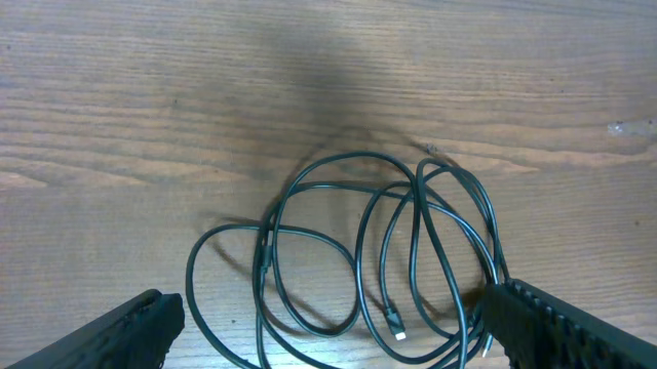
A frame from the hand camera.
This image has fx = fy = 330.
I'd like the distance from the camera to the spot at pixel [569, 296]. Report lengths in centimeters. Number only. 31.2
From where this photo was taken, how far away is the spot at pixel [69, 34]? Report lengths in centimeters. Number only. 29.5
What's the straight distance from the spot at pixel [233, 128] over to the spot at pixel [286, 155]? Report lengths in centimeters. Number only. 5.3
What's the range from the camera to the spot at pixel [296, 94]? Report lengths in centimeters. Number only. 31.6
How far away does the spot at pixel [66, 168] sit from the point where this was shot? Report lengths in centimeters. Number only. 26.9
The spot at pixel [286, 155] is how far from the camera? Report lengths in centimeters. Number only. 30.1
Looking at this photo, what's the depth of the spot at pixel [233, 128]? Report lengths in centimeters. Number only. 29.9
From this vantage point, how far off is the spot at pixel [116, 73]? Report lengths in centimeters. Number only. 29.4
